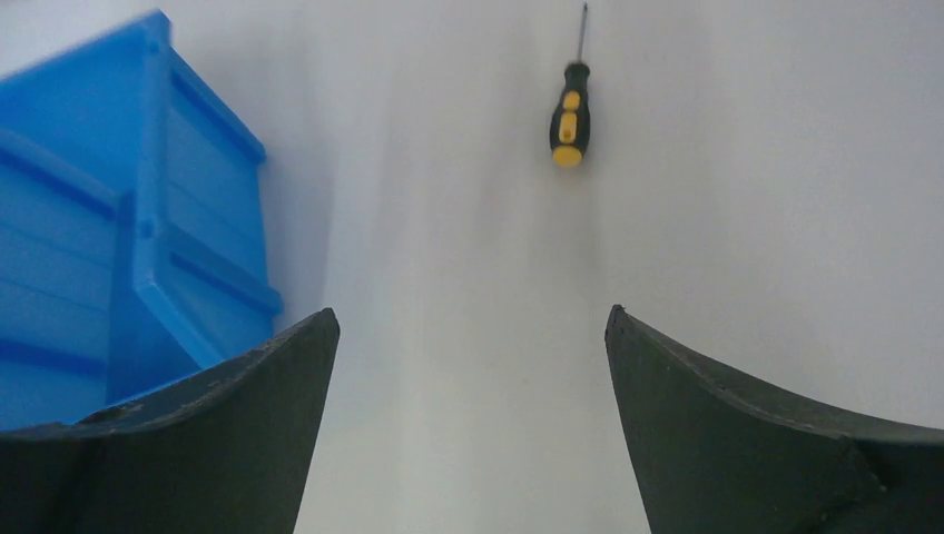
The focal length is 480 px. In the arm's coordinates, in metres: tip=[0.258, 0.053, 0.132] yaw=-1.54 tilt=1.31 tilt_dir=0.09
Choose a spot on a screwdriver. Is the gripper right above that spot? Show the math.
Screwdriver: pixel (568, 117)
Where the gripper would land: (524, 386)
Gap right in the picture ≈ 0.037 m
Gap up in the picture ≈ 0.157 m
Picture right, in the arm's axes = (cos(yaw), sin(yaw)) = (cos(-1.54), sin(-1.54)) = (0.031, -1.000)
Picture up, in the arm's axes = (-sin(yaw), cos(yaw)) = (1.000, 0.031)
Move = gap right · picture right + gap up · picture up = 0.037 · (0.031, -1.000) + 0.157 · (1.000, 0.031) = (0.158, -0.032) m
New position = tip + move = (0.258, 0.053) + (0.158, -0.032) = (0.416, 0.021) m
Distance to move = √(0.158² + (-0.032)²) = 0.161 m
Lined up (within 0.02 m)? 0.161 ≥ 0.02, so no
